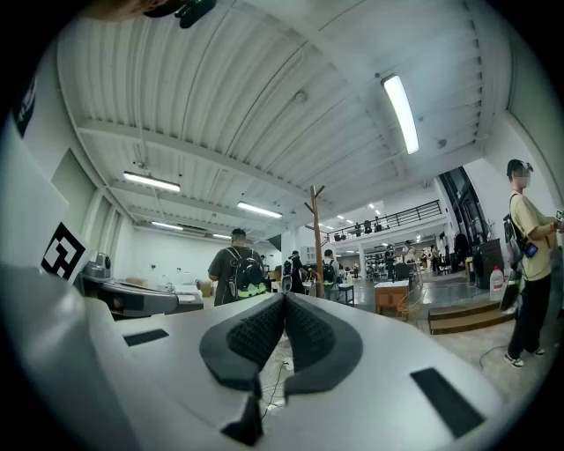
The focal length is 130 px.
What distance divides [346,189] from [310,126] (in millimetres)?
1975

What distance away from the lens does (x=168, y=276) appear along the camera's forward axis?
4233 millimetres

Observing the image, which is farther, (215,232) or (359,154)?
(215,232)

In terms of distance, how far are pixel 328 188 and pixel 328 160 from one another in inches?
30.55

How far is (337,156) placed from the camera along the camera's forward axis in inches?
82.36

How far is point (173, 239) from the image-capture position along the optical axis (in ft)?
14.887

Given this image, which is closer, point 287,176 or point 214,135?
point 214,135

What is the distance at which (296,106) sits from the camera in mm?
1310

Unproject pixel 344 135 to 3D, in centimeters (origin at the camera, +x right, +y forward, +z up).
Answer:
(90.0, 167.9, 138.9)

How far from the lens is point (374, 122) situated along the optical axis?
4.609ft

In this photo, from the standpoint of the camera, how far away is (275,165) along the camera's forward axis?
7.632 ft

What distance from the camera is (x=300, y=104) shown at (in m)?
1.285

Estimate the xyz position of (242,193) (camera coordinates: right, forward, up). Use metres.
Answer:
(-1.034, 3.182, 0.843)

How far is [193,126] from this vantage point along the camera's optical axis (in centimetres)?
141.8

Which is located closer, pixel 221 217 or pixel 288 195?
pixel 288 195

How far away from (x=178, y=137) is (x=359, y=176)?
349.6 centimetres

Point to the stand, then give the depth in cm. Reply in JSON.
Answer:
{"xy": [316, 235], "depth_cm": 81.2}

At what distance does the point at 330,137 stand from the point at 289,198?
1.914m
